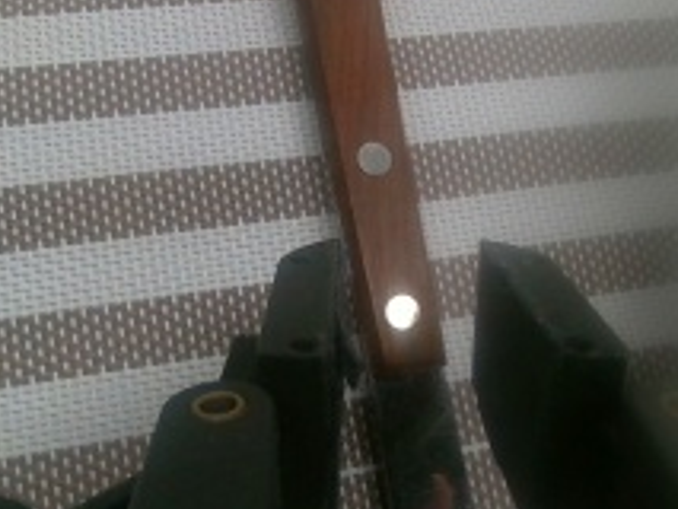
The striped woven placemat at pixel [62, 179] — depth?
12.3 cm
Camera-to-spot at [660, 151] range?
14.1 cm
Let me know the depth of the reddish-brown wooden handle at pixel [377, 195].
10.9 cm
